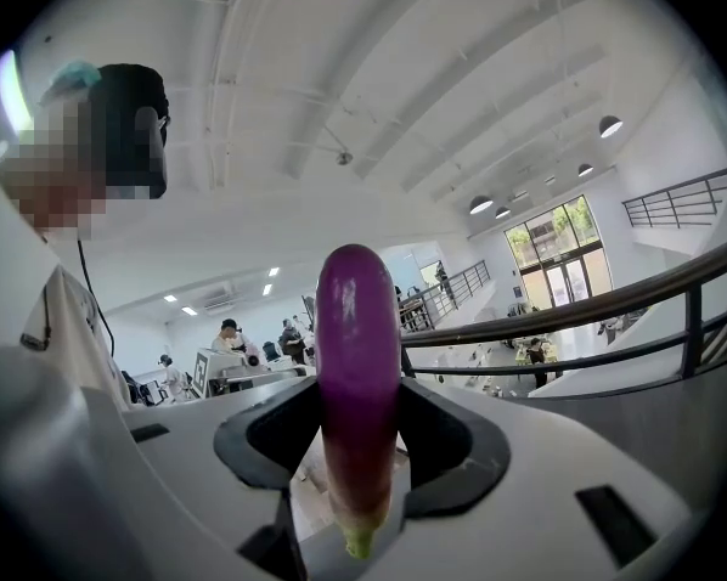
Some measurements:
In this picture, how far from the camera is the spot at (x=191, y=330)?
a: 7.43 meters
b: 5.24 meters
b
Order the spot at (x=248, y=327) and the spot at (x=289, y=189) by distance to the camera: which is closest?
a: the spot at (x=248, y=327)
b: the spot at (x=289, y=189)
b
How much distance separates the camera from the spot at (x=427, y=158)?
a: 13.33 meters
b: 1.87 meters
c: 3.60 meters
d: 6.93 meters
c
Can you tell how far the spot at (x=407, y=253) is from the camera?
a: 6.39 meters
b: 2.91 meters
a
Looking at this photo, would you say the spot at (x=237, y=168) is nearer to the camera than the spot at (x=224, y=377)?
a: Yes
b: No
b
